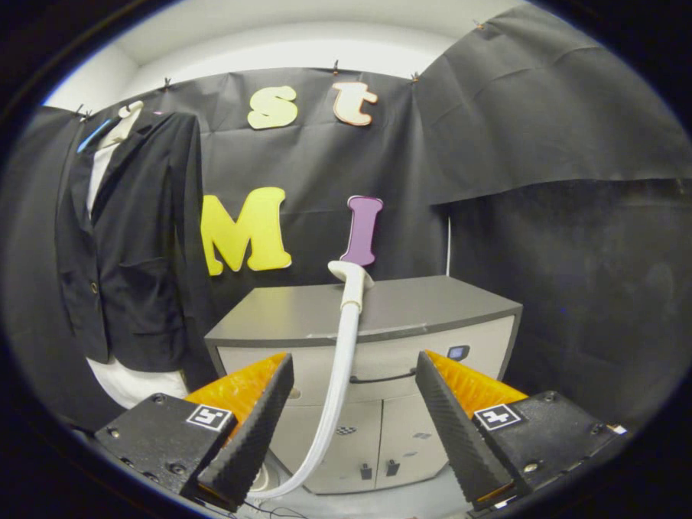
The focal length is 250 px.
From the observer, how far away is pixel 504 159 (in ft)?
1.619

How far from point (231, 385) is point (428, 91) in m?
1.137

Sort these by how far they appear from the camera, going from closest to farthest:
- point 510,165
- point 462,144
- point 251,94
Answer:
1. point 510,165
2. point 462,144
3. point 251,94

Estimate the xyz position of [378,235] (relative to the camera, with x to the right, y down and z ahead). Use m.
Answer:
(0.124, -0.107, 0.929)

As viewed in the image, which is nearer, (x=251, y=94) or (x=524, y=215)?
(x=524, y=215)

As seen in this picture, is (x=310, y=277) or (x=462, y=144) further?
(x=310, y=277)

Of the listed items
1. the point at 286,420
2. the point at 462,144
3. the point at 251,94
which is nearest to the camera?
the point at 286,420

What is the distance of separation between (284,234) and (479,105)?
823mm

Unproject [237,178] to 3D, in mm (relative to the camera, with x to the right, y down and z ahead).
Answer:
(-408, -344, 808)

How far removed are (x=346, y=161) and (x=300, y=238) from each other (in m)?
0.376

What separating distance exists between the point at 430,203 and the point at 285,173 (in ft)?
1.831

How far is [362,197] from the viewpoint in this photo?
897 millimetres

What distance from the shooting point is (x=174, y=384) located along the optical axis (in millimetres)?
354

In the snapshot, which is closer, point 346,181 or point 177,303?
point 177,303

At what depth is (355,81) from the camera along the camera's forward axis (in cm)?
83.5

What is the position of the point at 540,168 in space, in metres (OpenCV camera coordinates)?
(0.441, -0.242, 0.392)

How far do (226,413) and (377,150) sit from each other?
99.8 cm

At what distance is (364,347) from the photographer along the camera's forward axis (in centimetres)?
34.9

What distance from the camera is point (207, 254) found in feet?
2.574

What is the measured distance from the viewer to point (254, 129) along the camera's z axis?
797 millimetres

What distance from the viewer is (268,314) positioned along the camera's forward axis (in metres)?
0.449

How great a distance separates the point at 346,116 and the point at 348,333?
3.061 ft

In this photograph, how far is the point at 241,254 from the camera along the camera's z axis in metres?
0.820
